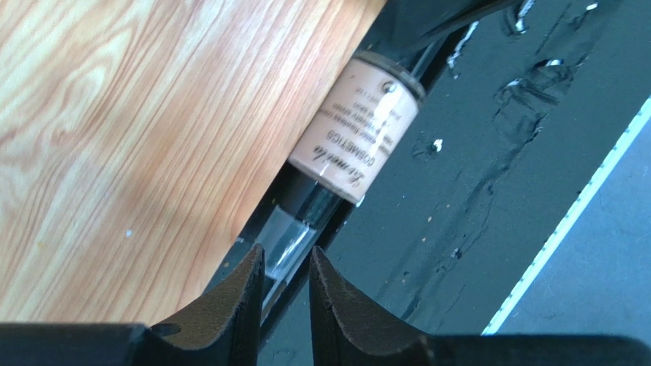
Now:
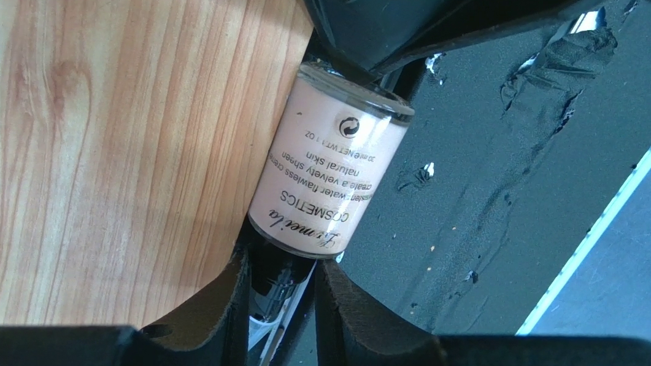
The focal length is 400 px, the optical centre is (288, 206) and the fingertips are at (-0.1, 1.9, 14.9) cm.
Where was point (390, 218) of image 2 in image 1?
[403, 178]
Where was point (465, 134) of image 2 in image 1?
[466, 124]
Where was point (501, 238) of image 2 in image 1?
[482, 224]
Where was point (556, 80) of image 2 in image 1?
[531, 101]
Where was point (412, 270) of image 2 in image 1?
[410, 235]
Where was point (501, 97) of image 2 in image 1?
[493, 103]
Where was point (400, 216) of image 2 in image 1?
[411, 179]
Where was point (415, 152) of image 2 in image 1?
[430, 127]
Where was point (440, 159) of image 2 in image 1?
[446, 139]
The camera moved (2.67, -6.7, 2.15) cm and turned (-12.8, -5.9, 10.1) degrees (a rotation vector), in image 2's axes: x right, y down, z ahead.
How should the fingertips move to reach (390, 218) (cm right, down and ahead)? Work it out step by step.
In image 1: (403, 178)
Lens distortion: small
With the camera's turn undone = (403, 178) rotated by (12.8, 5.9, -10.1) degrees = (440, 57)
Shift in y = 57 − 218 = -161 px
Pixels from centre = 57 − 206 = -149 px
Depth = (focal length × move down − pixels from centre × move ahead) / shift = (400 × (-6.7) − (-149) × 2.15) / (-161) = (-2680 − (-320.35)) / (-161) = -2359.65 / (-161) = 14.7 cm
Right of the camera = (x − centre x) × depth / focal length = (390 − 288) × 14.7 / 400 = 3.7 cm
Down from the camera = (y − centre y) × depth / focal length = (218 − 206) × 14.7 / 400 = 0.4 cm
From the fingertips = (right, down, depth) − fingertips = (3.7, 0.4, 14.7) − (-0.1, 1.9, 14.9) = (3.8, -1.5, -0.2) cm
Would closing now pinch that exact spot? maybe
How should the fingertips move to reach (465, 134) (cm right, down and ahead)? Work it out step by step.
In image 1: (466, 124)
Lens distortion: small
With the camera's turn undone = (466, 124) rotated by (12.8, 5.9, -10.1) degrees = (508, -22)
Shift in y = -22 − 134 = -156 px
Pixels from centre = -22 − 206 = -228 px
Depth = (focal length × move down − pixels from centre × move ahead) / shift = (400 × (-6.7) − (-228) × 2.15) / (-156) = (-2680 − (-490.2)) / (-156) = -2189.8 / (-156) = 14.0 cm
Right of the camera = (x − centre x) × depth / focal length = (465 − 288) × 14.0 / 400 = 6.2 cm
Down from the camera = (y − centre y) × depth / focal length = (134 − 206) × 14.0 / 400 = -2.5 cm
From the fingertips = (right, down, depth) − fingertips = (6.2, -2.5, 14.0) − (-0.1, 1.9, 14.9) = (6.3, -4.4, -0.9) cm
Would closing now pinch that exact spot? no
